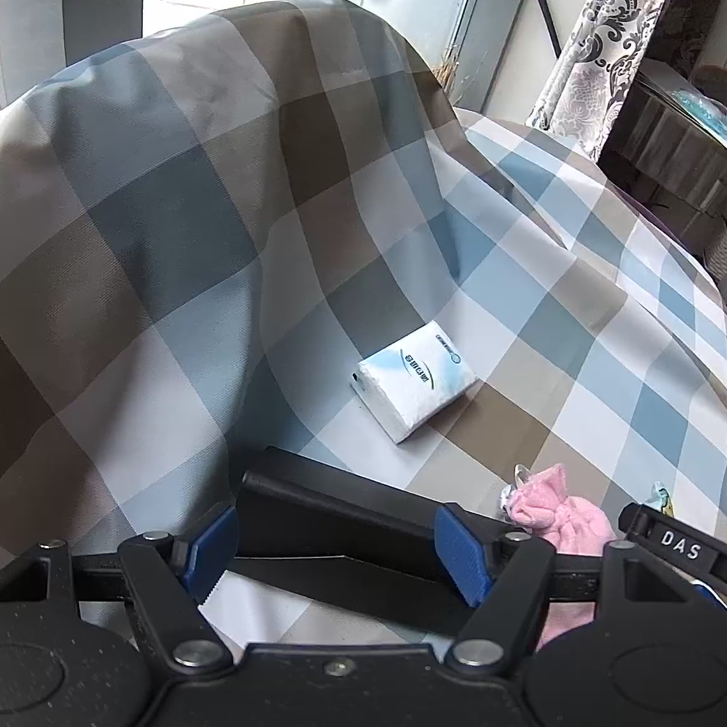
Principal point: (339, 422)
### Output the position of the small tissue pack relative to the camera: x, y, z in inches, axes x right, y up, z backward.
(1.8, 0.7, -11.6)

